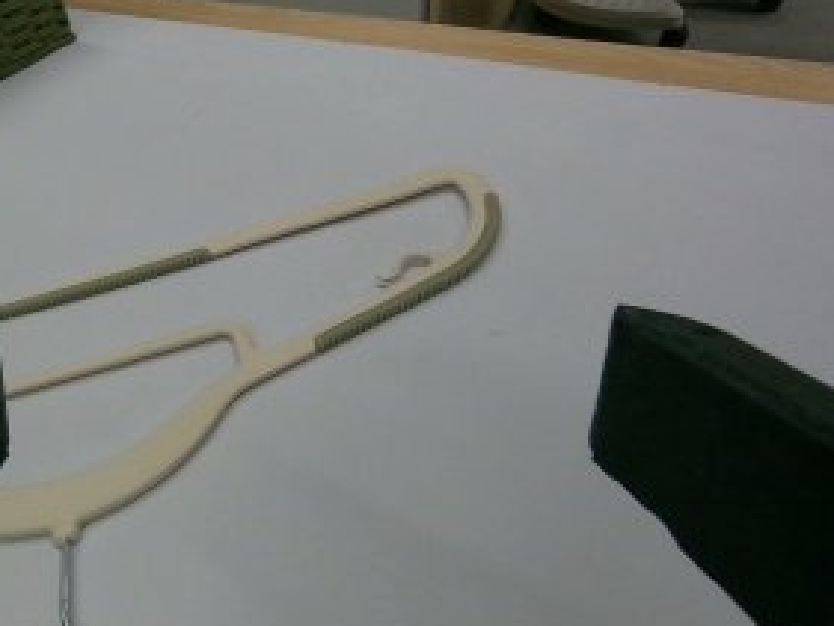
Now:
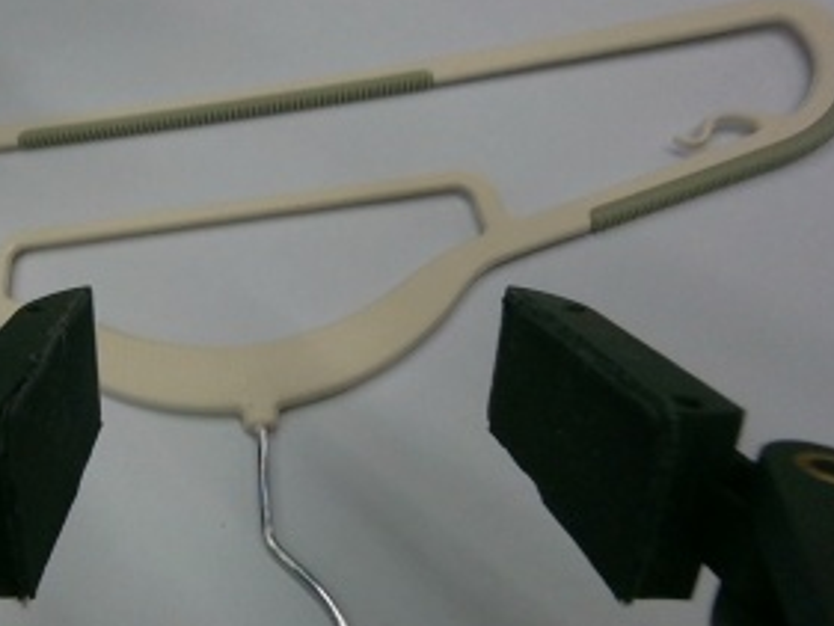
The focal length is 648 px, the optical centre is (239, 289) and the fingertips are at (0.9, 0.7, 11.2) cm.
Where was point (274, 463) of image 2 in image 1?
[76, 571]
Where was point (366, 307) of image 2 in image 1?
[151, 434]
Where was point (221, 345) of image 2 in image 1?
[39, 481]
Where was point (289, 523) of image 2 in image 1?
[85, 615]
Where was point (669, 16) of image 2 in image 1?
[378, 186]
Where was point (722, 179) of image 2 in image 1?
[408, 301]
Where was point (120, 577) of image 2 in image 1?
out of view
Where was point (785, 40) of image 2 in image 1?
[455, 195]
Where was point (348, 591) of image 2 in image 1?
out of view
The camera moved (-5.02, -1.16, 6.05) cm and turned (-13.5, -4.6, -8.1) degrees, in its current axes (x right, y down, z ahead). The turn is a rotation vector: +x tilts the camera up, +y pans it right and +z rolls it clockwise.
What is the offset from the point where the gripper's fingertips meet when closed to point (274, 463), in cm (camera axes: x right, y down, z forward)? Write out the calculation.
In image 1: (76, 571)
Lens distortion: small
Corrected for the turn = (76, 571) rotated by (13.5, 4.6, 8.1) degrees = (115, 381)
Parallax in x = 115 − 274 = -159 px
Pixels from centre = 115 − 239 = -124 px
Depth = (focal length × move right − pixels from centre × move ahead) ÷ parallax = (648 × (-5.02) − (-124) × 6.05) ÷ (-159) = (-3252.96 − (-750.2)) ÷ (-159) = -2502.76 ÷ (-159) = 15.7 cm
Right of the camera = (x − centre x) × depth ÷ focal length = (274 − 239) × 15.7 ÷ 648 = 0.8 cm
Down from the camera = (y − centre y) × depth ÷ focal length = (463 − 289) × 15.7 ÷ 648 = 4.2 cm
Offset = (right, down, depth) − fingertips = (0.8, 4.2, 15.7) − (0.9, 0.7, 11.2) = (-0.1, 3.5, 4.5) cm
Between the fingers? no
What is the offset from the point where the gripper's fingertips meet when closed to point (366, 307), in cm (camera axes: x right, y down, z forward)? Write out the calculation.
In image 1: (151, 434)
Lens distortion: small
Corrected for the turn = (151, 434) rotated by (13.5, 4.6, 8.1) degrees = (197, 269)
Parallax in x = 197 − 366 = -169 px
Pixels from centre = 197 − 239 = -42 px
Depth = (focal length × move right − pixels from centre × move ahead) ÷ parallax = (648 × (-5.02) − (-42) × 6.05) ÷ (-169) = (-3252.96 − (-254.1)) ÷ (-169) = -2998.86 ÷ (-169) = 17.7 cm
Right of the camera = (x − centre x) × depth ÷ focal length = (366 − 239) × 17.7 ÷ 648 = 3.5 cm
Down from the camera = (y − centre y) × depth ÷ focal length = (307 − 289) × 17.7 ÷ 648 = 0.5 cm
Offset = (right, down, depth) − fingertips = (3.5, 0.5, 17.7) − (0.9, 0.7, 11.2) = (2.6, -0.2, 6.5) cm
Between the fingers? no
